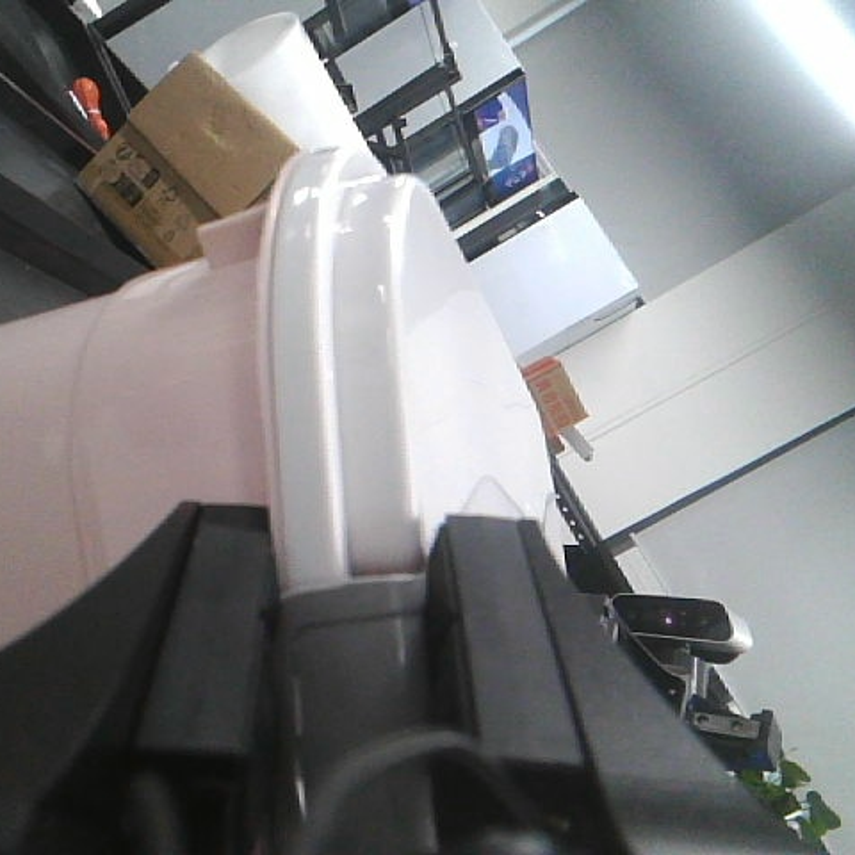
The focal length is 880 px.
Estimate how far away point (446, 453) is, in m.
0.15
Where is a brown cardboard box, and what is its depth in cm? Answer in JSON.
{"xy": [198, 155], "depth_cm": 124.4}
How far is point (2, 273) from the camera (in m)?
0.96
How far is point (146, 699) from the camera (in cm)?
7.9
